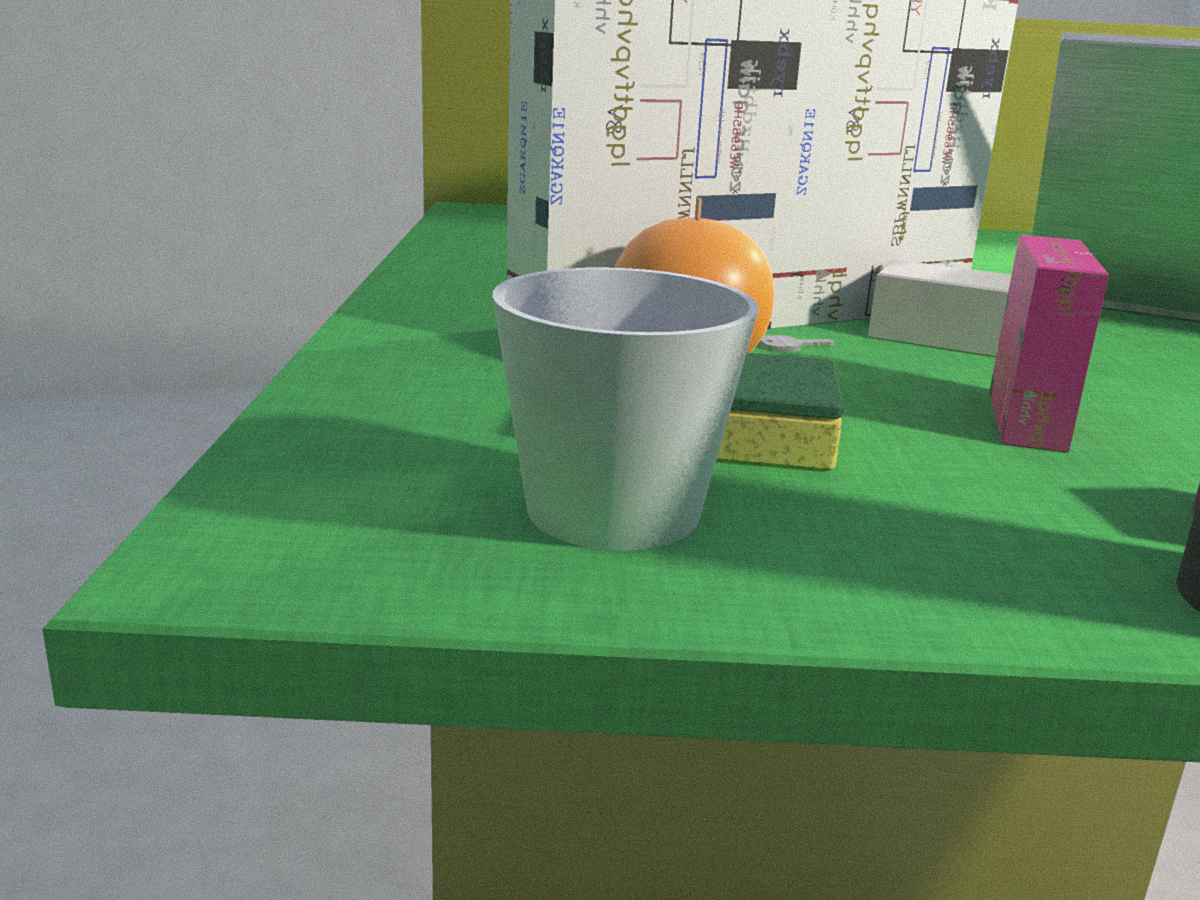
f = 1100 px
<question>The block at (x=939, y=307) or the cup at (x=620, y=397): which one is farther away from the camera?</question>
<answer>the block</answer>
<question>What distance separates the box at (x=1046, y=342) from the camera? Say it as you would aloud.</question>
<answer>forty-six centimetres</answer>
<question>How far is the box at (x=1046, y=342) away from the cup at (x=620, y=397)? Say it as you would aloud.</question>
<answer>twenty-two centimetres</answer>
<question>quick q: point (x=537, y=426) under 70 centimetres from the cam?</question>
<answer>yes</answer>
